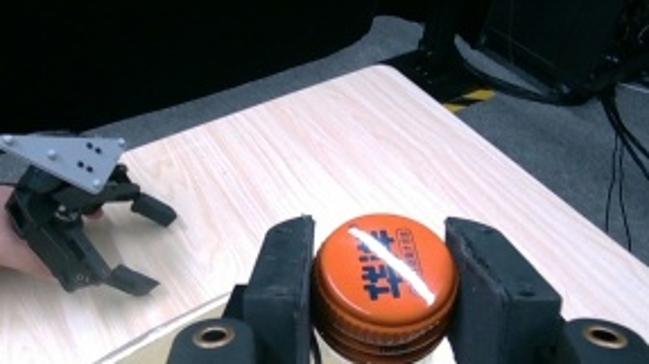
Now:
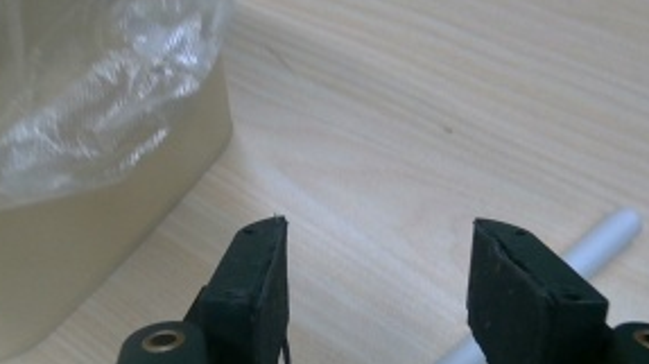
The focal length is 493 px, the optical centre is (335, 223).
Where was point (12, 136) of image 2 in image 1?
out of view
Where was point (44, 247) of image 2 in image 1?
out of view
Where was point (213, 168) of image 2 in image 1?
out of view
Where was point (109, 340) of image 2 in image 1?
out of view
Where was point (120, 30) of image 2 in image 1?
out of view
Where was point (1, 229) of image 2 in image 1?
out of view
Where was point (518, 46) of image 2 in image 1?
out of view
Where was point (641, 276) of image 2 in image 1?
out of view
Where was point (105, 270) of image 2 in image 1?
out of view
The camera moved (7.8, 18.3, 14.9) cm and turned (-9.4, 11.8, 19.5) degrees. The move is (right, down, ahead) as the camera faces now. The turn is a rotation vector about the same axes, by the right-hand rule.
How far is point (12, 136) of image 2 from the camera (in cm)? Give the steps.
In image 1: out of view, so can't triangulate
Depth ≈ 10.7 cm
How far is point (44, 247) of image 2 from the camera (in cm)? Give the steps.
In image 1: out of view, so can't triangulate
Depth ≈ 14.5 cm
